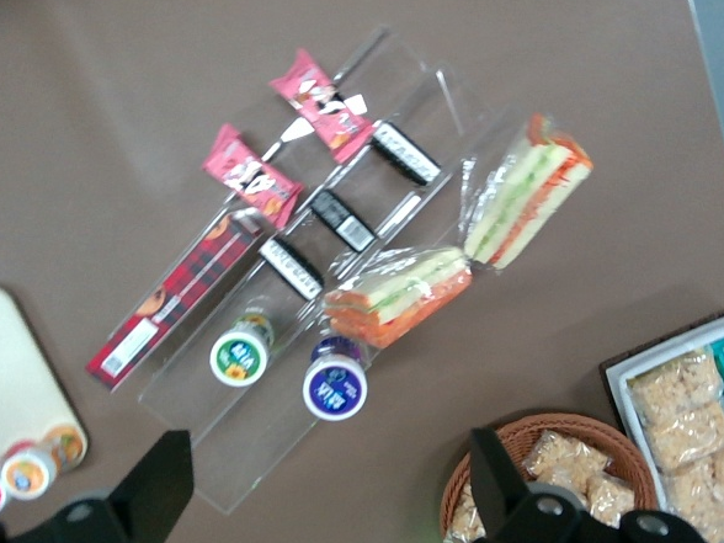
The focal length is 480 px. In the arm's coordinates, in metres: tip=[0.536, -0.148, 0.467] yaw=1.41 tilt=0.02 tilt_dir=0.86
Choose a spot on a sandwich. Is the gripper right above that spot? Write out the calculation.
Sandwich: pixel (549, 165)
Where the gripper would land: (350, 292)
Error right in the image ≈ 0.160 m
Error up in the image ≈ 0.101 m
Image right, in the arm's axes = (cos(yaw), sin(yaw)) = (cos(1.41), sin(1.41)) = (0.160, 0.987)
Image up, in the arm's axes = (-sin(yaw), cos(yaw)) = (-0.987, 0.160)
Move = error right * image right + error up * image up = 0.160 * (0.160, 0.987) + 0.101 * (-0.987, 0.160) = (-0.074, 0.174) m
New position = tip + move = (0.536, -0.148) + (-0.074, 0.174) = (0.462, 0.026) m
Distance to move = sqrt((-0.074)^2 + 0.174^2) = 0.189 m
Lined up (within 0.02 m)? 0.189 >= 0.02, so no
